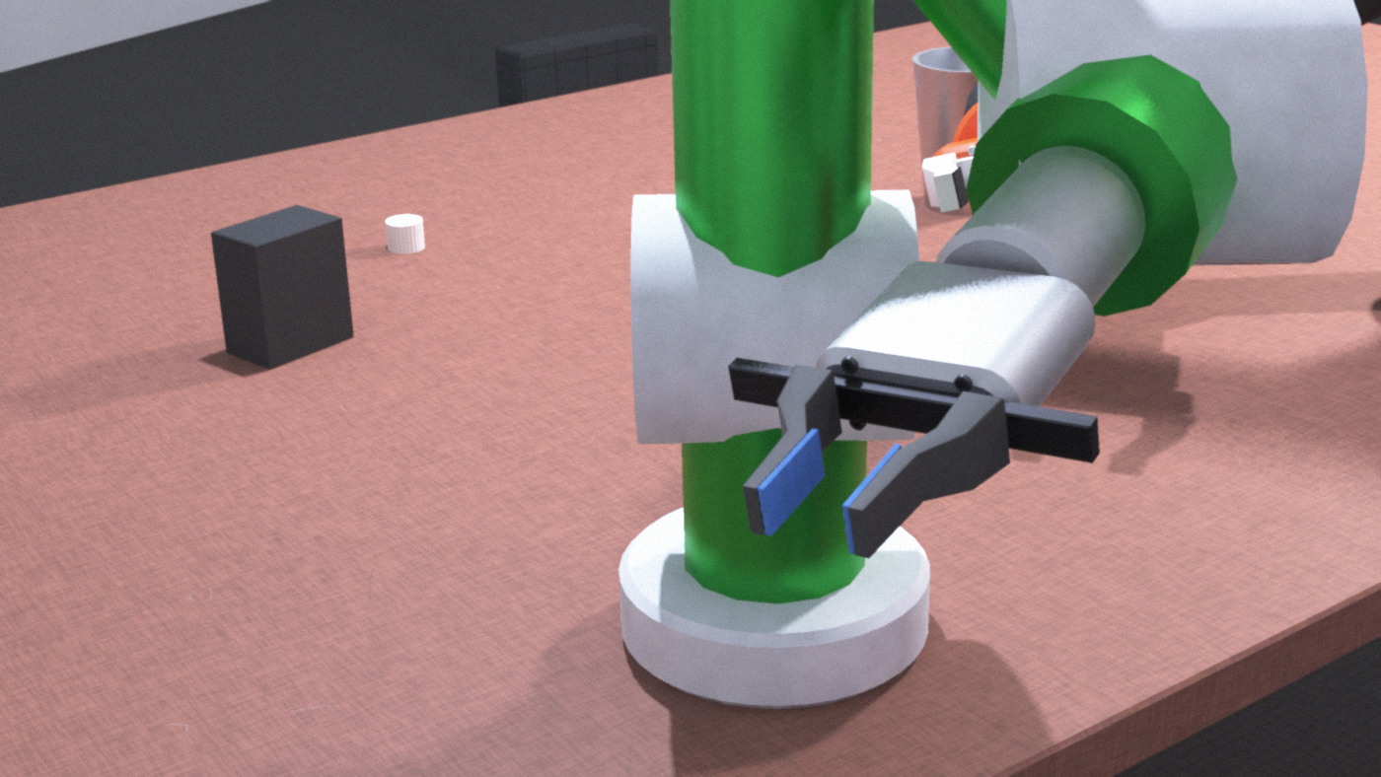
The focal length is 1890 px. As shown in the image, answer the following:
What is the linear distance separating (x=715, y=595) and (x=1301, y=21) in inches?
12.77

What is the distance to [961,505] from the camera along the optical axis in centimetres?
91.9

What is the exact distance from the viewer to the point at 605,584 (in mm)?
856

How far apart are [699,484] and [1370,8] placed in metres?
0.567

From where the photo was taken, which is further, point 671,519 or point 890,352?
point 671,519

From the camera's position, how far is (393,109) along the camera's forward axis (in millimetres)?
4040

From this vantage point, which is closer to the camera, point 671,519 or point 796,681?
point 796,681

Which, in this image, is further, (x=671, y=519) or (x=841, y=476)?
(x=671, y=519)

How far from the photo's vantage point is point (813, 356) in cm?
71.1

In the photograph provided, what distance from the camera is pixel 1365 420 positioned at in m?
0.998

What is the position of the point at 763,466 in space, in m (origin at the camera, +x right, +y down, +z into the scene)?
(0.019, 0.020, 0.482)

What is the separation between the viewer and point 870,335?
1.712 ft

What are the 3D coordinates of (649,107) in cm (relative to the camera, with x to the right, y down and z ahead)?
(-3.5, -23.8, 160.3)

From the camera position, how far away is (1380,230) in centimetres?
127.5

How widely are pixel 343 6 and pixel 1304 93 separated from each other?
4.651 m

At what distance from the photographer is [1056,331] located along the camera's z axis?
20.32 inches

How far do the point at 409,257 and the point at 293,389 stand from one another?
0.729ft
